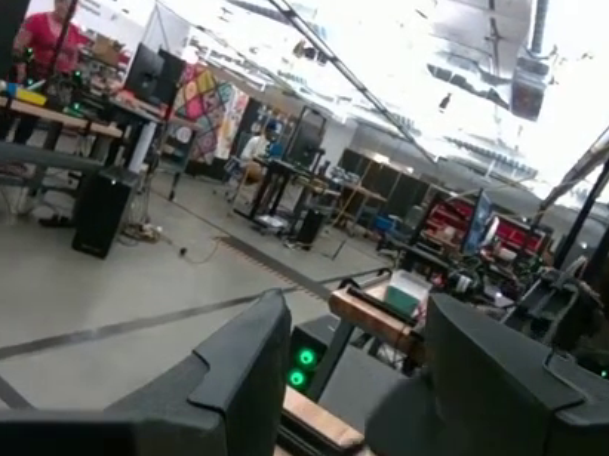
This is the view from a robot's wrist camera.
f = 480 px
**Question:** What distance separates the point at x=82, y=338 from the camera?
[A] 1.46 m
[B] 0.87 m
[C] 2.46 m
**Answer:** C

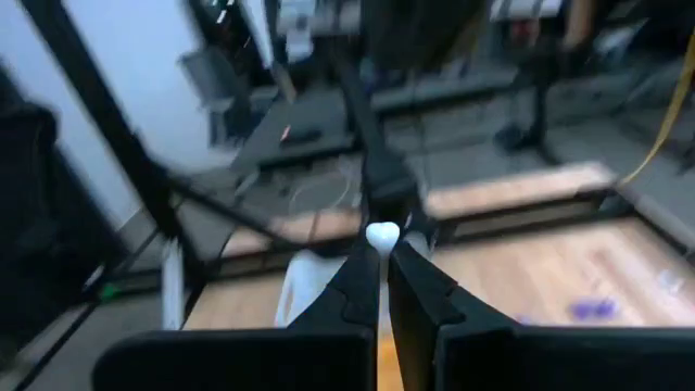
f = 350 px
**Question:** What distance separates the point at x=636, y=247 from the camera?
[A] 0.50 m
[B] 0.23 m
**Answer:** A

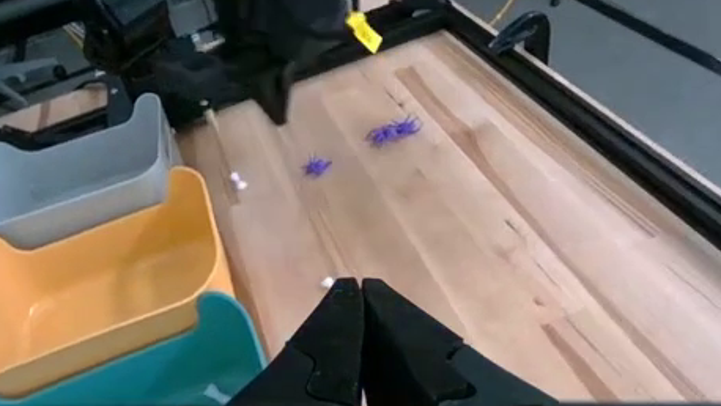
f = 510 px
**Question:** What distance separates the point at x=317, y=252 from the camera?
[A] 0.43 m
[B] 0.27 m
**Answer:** A

